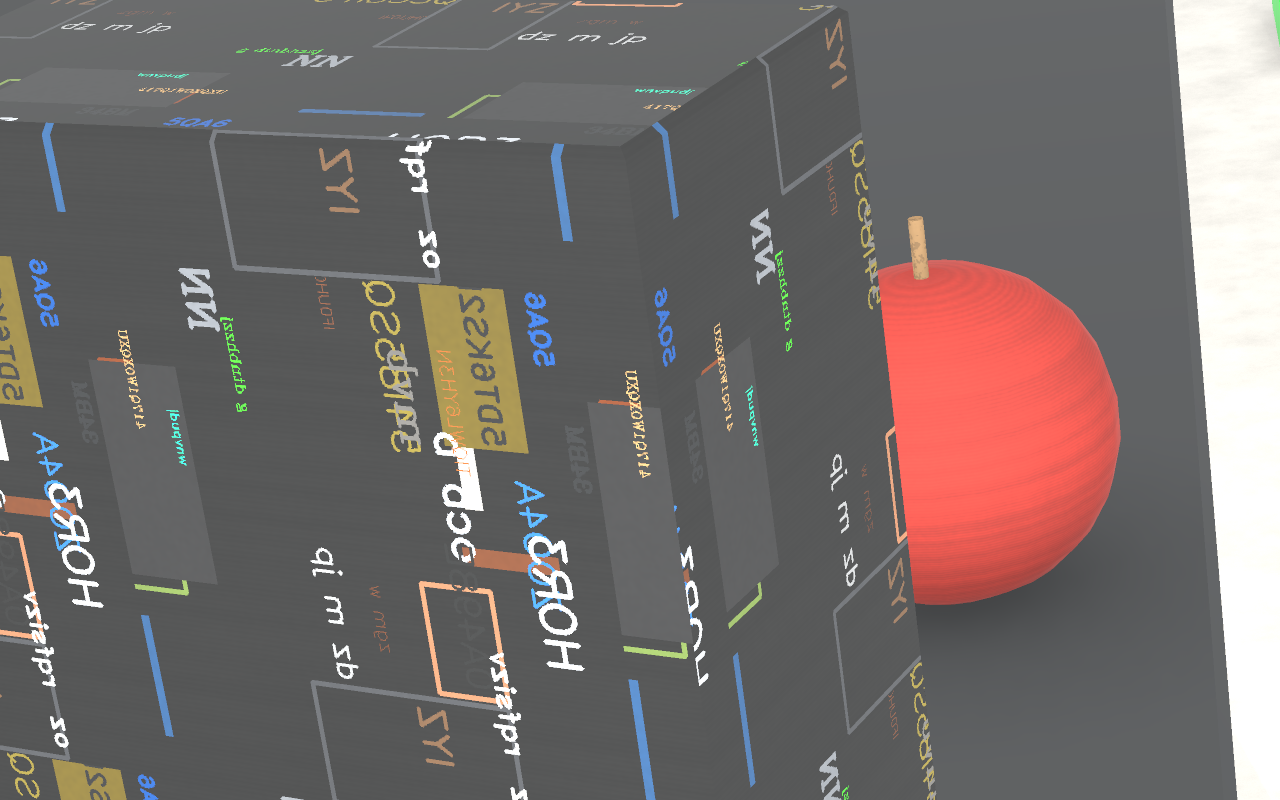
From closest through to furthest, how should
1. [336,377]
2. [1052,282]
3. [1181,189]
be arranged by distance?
1. [336,377]
2. [1052,282]
3. [1181,189]

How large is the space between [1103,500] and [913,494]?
0.124ft

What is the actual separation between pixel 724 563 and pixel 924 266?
27.9 centimetres

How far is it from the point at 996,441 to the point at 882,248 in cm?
20.4

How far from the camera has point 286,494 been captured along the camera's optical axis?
28.5 cm

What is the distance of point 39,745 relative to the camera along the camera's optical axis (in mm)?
313

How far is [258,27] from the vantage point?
30.4 centimetres

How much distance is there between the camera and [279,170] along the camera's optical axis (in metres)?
0.272

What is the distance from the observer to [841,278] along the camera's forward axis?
0.945ft

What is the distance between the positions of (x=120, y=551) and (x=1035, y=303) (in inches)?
10.72

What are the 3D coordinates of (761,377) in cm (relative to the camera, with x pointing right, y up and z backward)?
(1.0, 0.2, -27.7)

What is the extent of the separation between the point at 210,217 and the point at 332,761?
0.166 ft

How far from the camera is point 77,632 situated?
0.999 ft

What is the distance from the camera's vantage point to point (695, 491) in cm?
26.8

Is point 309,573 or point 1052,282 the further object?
point 1052,282

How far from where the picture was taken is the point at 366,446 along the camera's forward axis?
27.9 centimetres

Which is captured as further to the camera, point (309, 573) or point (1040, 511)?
point (1040, 511)

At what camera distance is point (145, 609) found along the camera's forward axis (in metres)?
0.299

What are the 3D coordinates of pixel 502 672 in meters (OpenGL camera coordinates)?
(-0.012, -0.023, -0.281)

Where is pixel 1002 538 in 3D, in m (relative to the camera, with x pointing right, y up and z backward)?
(0.058, -0.022, -0.536)

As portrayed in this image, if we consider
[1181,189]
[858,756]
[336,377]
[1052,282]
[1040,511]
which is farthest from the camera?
[1181,189]

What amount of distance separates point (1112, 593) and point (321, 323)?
11.91 inches
